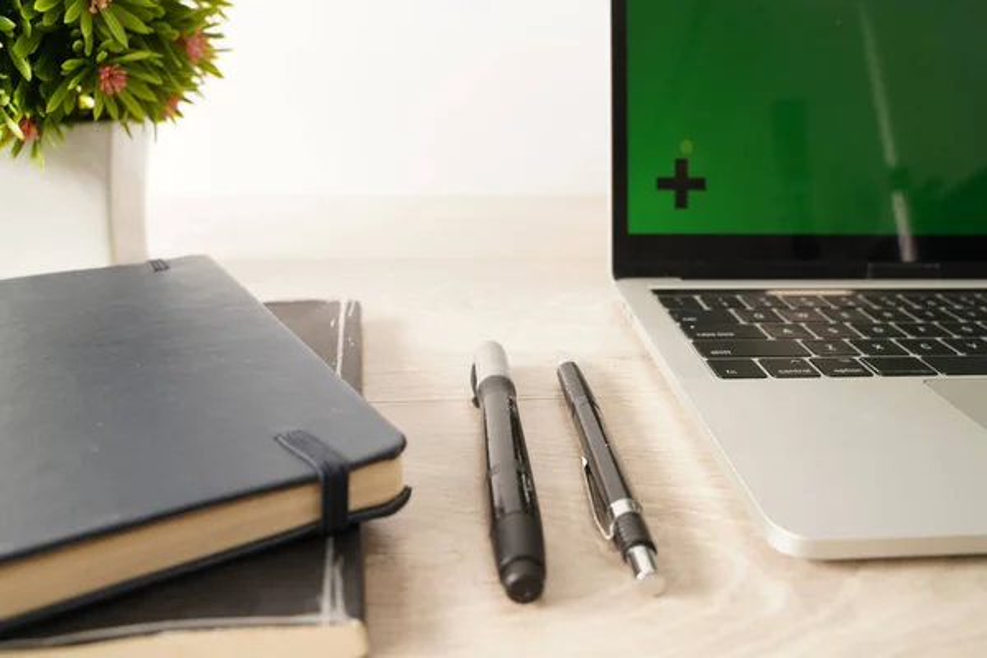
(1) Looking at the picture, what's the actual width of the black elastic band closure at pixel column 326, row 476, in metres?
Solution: 0.007 m
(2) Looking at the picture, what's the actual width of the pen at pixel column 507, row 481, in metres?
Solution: 0.012 m
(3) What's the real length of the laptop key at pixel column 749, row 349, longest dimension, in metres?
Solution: 0.041 m
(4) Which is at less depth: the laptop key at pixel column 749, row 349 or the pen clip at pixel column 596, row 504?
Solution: the pen clip
